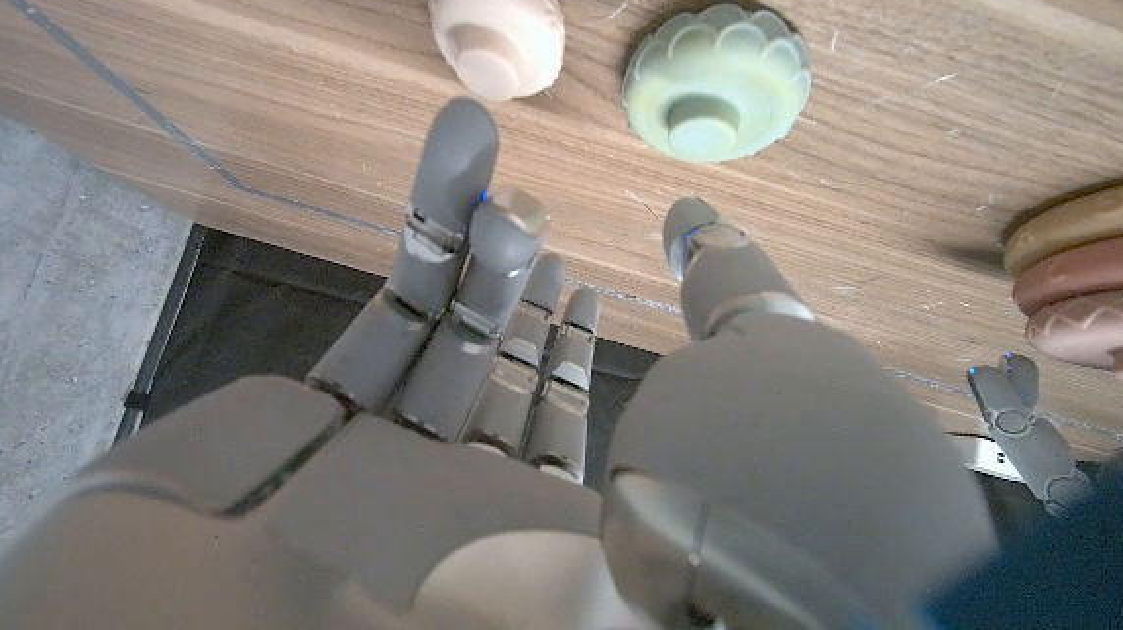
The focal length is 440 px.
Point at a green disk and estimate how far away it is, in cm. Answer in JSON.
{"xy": [715, 73], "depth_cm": 14.6}
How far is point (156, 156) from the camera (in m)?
0.43
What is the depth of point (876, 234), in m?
0.24
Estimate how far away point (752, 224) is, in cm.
26.6
